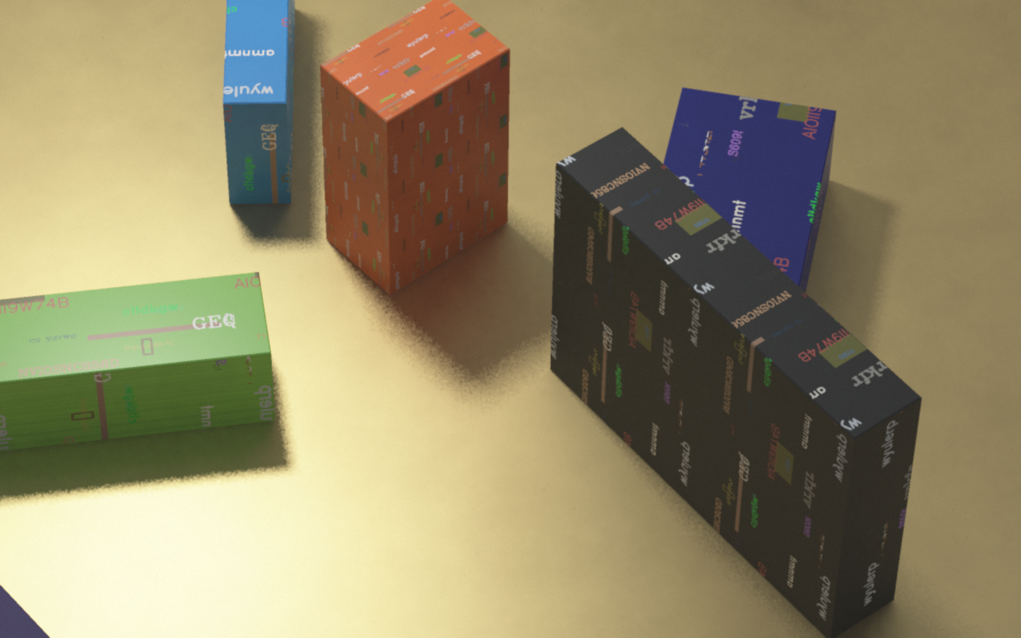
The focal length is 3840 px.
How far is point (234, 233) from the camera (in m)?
2.470
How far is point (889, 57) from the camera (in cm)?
258.4
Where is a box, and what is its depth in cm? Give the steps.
Pixel: (731, 382)
Opposite edges: (554, 207), (900, 543)
Size in pixels = sqrt((900 - 554)^2 + (543 - 207)^2) = 482 px
Actual size ≈ 28.6 cm
Distance from the camera = focal length * actual size / size in pixels = 3840 * 28.6 / 482 = 227.9 cm
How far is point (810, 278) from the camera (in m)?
2.449
